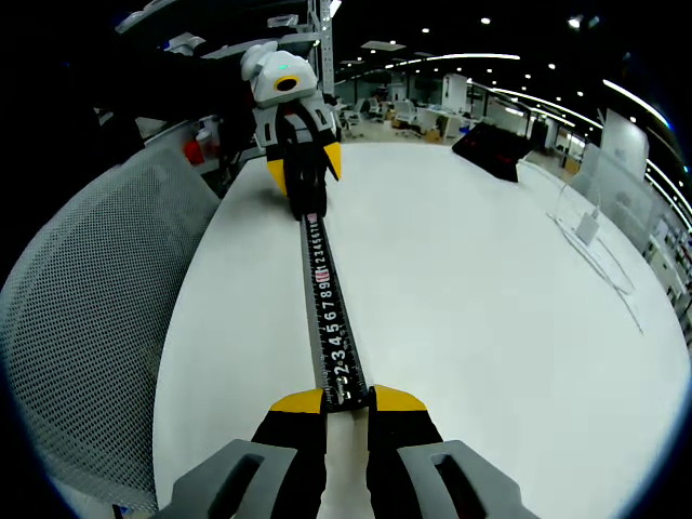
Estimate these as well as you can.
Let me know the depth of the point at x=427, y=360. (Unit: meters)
0.137 m
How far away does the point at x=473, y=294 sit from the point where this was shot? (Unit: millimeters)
175 mm
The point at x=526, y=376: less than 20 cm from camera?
yes
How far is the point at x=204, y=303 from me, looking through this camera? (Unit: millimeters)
169 mm
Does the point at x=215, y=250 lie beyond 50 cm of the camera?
no
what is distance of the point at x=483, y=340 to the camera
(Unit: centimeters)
14.4 cm
